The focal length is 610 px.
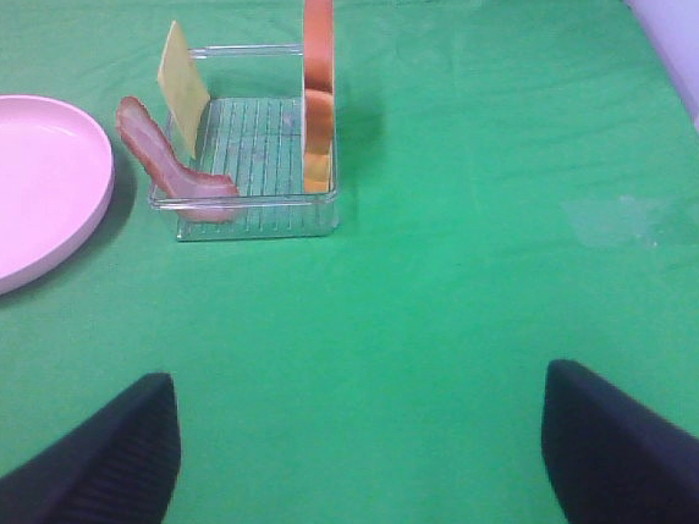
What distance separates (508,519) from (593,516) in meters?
0.255

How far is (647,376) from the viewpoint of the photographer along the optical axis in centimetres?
38.3

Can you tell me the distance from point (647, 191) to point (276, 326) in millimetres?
309

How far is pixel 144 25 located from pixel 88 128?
0.195 meters

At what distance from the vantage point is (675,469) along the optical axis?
0.079m

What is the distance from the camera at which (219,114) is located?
21.66 inches

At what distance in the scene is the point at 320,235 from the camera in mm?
458

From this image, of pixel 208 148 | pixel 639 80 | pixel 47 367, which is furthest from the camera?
pixel 639 80

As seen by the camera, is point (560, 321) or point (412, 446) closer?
point (412, 446)

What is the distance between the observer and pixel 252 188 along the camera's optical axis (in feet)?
1.611

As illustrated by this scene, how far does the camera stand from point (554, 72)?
58.3cm

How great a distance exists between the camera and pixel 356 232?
18.13 inches

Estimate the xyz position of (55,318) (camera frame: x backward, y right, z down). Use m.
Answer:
(-0.416, -0.197, 0.038)

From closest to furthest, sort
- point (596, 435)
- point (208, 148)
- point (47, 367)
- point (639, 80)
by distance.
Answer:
point (596, 435) < point (47, 367) < point (208, 148) < point (639, 80)

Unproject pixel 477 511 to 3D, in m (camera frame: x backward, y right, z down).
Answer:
(-0.335, 0.069, 0.135)

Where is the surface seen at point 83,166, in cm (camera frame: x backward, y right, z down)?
(-49.9, -21.5, -7.7)

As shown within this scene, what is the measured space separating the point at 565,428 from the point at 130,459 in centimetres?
7.4

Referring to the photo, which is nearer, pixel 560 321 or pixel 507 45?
pixel 560 321

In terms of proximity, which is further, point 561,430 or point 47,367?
point 47,367

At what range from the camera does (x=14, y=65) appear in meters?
0.596

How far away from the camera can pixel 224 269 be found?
0.440 meters

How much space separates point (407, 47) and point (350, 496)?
0.443 metres

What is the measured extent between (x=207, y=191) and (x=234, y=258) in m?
0.054
